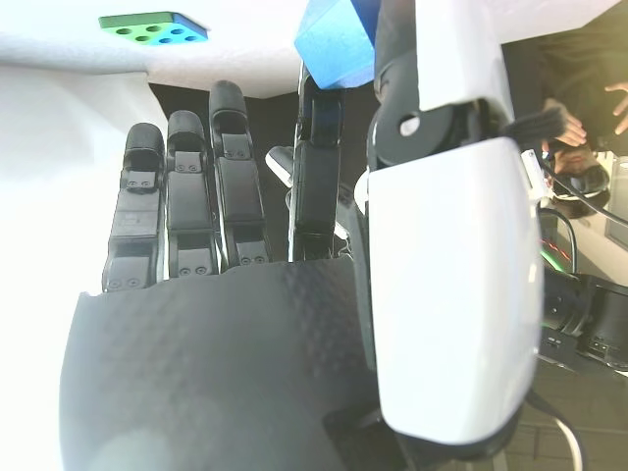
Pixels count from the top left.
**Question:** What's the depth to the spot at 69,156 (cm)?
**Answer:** Close to 29.0 cm.

